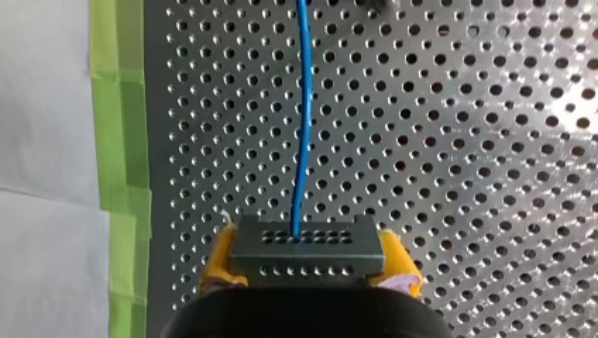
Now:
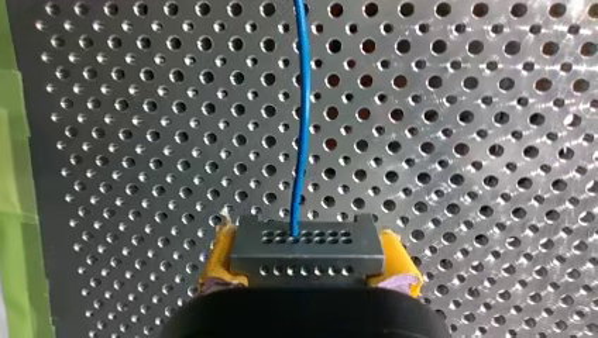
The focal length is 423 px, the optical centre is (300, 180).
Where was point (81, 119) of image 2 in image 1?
[194, 228]
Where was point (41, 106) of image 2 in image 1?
[164, 217]
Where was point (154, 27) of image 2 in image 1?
[260, 167]
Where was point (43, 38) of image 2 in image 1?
[173, 169]
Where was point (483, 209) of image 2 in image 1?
[515, 323]
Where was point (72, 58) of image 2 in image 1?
[194, 184]
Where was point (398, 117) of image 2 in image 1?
[446, 246]
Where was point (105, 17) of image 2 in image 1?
[223, 158]
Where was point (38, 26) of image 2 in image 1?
[171, 159]
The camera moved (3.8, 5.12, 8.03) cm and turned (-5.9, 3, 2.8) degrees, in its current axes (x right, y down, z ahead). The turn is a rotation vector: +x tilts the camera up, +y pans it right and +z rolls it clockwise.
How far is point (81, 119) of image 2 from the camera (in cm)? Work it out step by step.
Match in image 1: (194, 228)
Lens distortion: small
Corrected for the turn = (194, 228) rotated by (5.9, -3, -2.8) degrees = (172, 190)
Shift in x = 172 − 81 = 91 px
Pixels from centre = 172 − 300 = -128 px
Depth = (focal length × move right − pixels from centre × move ahead) / shift = (423 × 3.8 − (-128) × 8.03) / 91 = (1607.4 − (-1027.84)) / 91 = 2635.24 / 91 = 29.0 cm
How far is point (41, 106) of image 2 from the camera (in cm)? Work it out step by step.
Match in image 1: (164, 217)
Lens distortion: small
Corrected for the turn = (164, 217) rotated by (5.9, -3, -2.8) degrees = (141, 181)
Shift in x = 141 − 41 = 100 px
Pixels from centre = 141 − 300 = -159 px
Depth = (focal length × move right − pixels from centre × move ahead) / shift = (423 × 3.8 − (-159) × 8.03) / 100 = (1607.4 − (-1276.77)) / 100 = 2884.17 / 100 = 28.8 cm
